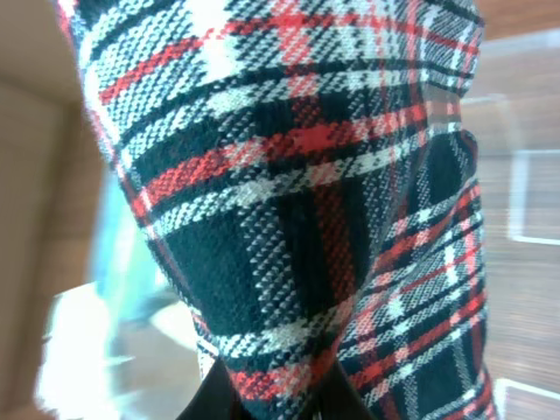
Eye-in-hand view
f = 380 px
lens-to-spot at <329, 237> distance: 2.5 inches
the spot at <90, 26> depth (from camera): 2.5 inches
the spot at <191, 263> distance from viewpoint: 2.4 inches
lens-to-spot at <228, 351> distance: 2.4 inches
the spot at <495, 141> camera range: 12.1 inches
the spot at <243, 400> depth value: 2.5 inches
